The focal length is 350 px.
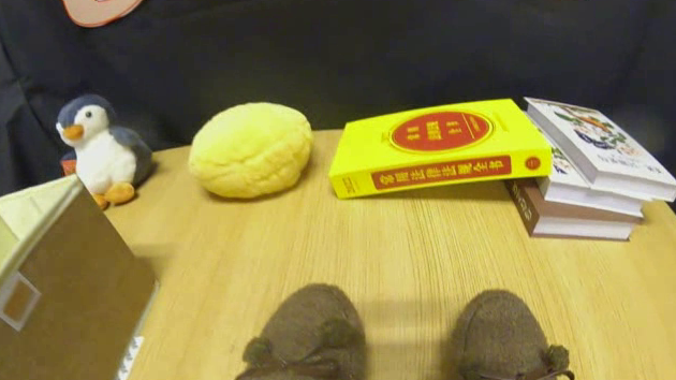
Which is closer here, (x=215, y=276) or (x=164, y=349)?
(x=164, y=349)

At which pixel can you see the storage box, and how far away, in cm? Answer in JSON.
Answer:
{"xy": [35, 353], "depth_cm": 16.2}

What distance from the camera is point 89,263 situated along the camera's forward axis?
0.25 m

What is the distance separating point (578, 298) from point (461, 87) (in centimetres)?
48.2

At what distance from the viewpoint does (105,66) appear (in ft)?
2.25

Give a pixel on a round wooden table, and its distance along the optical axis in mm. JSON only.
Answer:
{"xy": [390, 246], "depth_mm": 376}

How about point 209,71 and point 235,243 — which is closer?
point 235,243

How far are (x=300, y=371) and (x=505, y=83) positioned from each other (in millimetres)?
654

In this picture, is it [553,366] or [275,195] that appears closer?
[553,366]

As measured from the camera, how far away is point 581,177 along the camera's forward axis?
362 mm

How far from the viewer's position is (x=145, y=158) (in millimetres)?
567

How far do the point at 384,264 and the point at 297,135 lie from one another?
0.723 ft

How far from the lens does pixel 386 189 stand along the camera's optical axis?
0.44m

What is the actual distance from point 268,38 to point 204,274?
1.693 ft

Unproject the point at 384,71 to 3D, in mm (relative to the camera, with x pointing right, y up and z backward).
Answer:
(88, 262, -631)

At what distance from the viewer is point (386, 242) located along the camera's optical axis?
15.02 inches

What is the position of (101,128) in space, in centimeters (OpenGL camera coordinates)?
(-37.5, 14.6, -48.2)

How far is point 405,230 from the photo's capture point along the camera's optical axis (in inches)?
15.54

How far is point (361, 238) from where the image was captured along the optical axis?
1.281 feet
